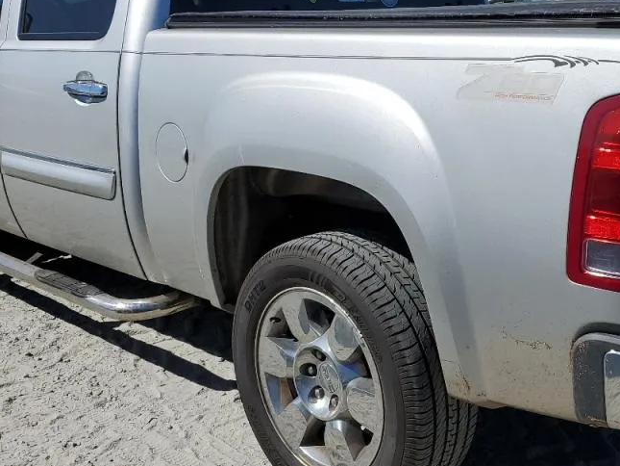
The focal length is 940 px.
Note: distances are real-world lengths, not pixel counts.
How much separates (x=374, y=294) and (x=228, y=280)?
0.84 metres

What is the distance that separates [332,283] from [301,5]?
157cm

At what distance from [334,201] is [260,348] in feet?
1.76

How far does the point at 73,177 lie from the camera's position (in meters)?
3.67

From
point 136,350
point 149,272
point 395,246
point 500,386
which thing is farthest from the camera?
point 136,350

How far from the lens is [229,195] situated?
3.15 metres

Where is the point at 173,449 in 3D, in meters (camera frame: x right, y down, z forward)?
(-0.49, 0.77, 3.46)

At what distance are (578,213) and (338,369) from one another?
0.99m

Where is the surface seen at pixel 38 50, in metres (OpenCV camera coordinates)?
(-1.09, -0.74, 3.85)

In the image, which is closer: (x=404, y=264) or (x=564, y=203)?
(x=564, y=203)

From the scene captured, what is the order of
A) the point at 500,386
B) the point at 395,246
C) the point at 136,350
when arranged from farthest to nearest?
the point at 136,350, the point at 395,246, the point at 500,386

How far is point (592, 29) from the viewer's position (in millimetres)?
2158

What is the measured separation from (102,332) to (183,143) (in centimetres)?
171

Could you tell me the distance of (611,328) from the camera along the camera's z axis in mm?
2167

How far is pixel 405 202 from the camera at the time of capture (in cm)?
245

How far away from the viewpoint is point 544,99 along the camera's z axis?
2.13 metres

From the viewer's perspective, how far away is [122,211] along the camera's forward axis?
350 cm

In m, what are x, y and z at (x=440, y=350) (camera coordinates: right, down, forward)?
(0.35, 0.32, 2.51)

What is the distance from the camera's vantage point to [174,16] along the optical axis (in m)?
3.34

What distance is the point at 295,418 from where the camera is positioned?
119 inches

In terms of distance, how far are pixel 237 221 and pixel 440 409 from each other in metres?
1.00

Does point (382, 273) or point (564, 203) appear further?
point (382, 273)

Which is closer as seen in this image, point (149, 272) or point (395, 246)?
point (395, 246)
